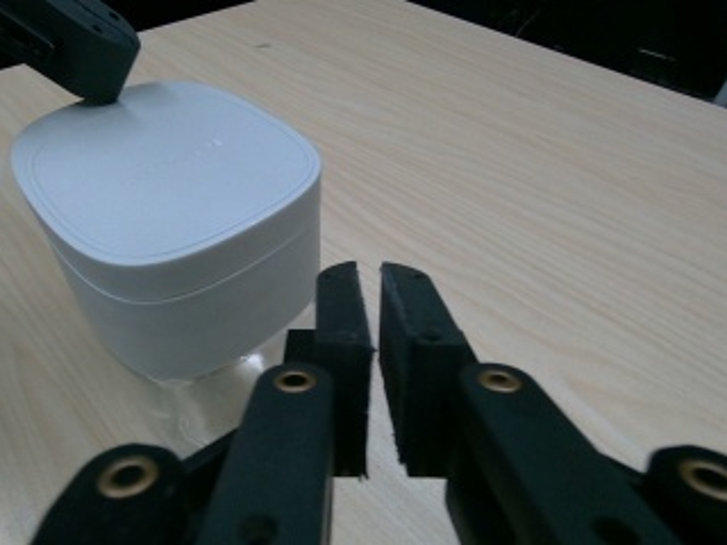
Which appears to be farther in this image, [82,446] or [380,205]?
[380,205]

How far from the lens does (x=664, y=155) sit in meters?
0.380

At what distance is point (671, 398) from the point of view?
232 millimetres

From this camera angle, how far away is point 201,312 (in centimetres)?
12.4

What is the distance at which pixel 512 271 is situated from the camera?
0.921 ft

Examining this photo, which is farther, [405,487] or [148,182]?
[405,487]

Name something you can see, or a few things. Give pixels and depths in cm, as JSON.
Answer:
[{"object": "container", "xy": [169, 214], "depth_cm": 11.9}]

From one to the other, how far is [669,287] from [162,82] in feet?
0.899

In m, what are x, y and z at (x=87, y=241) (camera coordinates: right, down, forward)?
(-0.065, -0.007, 0.111)

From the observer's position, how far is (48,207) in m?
0.118

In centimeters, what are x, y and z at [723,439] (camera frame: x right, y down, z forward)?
(15.2, 7.1, 22.0)

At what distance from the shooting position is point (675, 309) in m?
0.270

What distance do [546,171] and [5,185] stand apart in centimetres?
36.1

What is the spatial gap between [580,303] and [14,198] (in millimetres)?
337

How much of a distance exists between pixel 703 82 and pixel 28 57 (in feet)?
6.667

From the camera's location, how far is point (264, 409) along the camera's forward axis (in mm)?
62

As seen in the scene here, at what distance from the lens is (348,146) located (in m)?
0.357

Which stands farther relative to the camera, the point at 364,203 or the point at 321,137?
the point at 321,137
